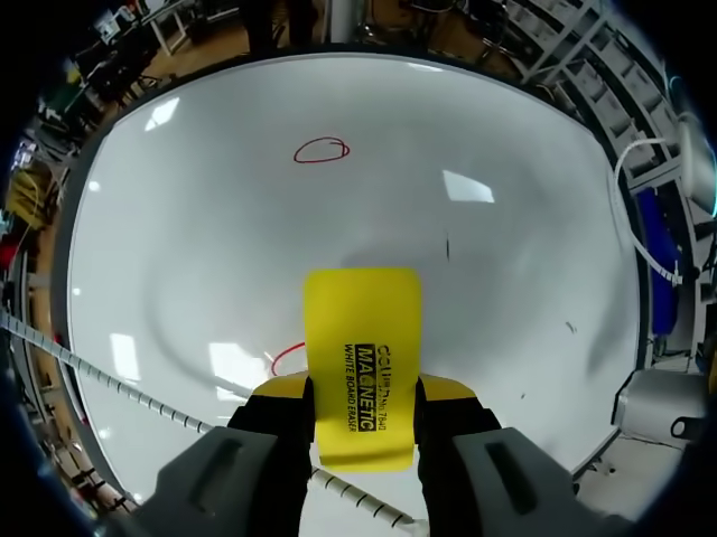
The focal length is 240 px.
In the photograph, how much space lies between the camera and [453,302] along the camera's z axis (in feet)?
0.503

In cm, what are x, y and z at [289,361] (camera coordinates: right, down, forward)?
(-4.8, 5.6, 13.8)

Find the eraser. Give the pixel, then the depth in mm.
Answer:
[361,370], 88 mm

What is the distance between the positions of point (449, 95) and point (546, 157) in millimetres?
132

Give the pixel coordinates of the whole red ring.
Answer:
[322, 151]

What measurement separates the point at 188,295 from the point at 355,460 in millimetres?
150

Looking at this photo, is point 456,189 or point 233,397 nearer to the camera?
point 233,397

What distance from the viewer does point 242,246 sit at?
0.474 ft

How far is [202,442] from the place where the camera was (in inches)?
1.65

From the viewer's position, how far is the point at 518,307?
0.158m

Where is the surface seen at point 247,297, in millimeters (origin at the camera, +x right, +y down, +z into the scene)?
(-77, 15, 141)

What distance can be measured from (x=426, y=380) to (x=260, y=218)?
0.141 metres

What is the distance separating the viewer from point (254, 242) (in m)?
0.146

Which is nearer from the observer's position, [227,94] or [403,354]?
[403,354]

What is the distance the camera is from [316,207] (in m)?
0.153

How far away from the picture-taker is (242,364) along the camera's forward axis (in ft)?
0.440

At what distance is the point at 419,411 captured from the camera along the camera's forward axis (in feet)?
0.251

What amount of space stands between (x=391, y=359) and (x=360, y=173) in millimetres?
128

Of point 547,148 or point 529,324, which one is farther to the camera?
point 547,148
